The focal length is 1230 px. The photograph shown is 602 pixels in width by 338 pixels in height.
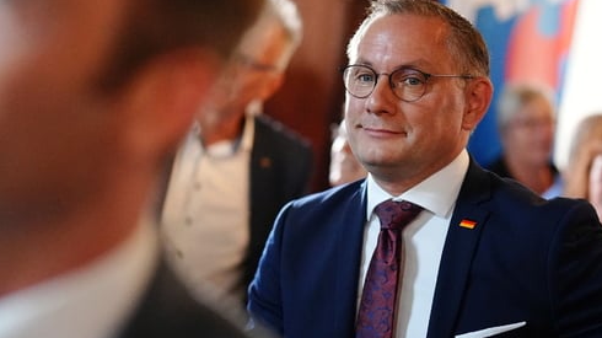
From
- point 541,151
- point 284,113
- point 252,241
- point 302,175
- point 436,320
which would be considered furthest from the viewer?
point 284,113

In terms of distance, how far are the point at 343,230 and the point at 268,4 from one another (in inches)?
47.0

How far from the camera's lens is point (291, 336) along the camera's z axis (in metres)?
1.84

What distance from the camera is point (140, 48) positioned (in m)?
0.59

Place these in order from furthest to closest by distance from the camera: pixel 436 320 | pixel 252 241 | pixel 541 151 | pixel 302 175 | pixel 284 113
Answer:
1. pixel 284 113
2. pixel 541 151
3. pixel 302 175
4. pixel 252 241
5. pixel 436 320

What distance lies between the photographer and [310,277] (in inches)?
72.1

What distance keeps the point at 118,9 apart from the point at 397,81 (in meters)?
1.18

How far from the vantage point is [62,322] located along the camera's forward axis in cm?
63

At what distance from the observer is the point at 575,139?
12.0 ft

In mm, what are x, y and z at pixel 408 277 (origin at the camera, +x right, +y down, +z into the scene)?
(158, 158, 1802)

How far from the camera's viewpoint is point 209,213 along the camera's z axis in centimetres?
174

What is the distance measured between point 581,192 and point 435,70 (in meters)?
1.95

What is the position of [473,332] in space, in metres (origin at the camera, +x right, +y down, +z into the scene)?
(0.24, 0.23, 1.74)

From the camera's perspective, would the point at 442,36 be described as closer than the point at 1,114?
No

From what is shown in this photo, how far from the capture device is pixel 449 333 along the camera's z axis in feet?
5.71

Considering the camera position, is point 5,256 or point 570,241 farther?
point 570,241

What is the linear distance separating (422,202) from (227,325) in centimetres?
115

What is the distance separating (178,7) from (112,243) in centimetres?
13

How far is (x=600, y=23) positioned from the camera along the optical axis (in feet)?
24.2

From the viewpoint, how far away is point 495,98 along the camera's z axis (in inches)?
198

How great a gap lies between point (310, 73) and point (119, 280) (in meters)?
5.04

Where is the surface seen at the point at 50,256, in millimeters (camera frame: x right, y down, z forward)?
(-125, 43, 620)

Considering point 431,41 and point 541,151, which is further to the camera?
point 541,151
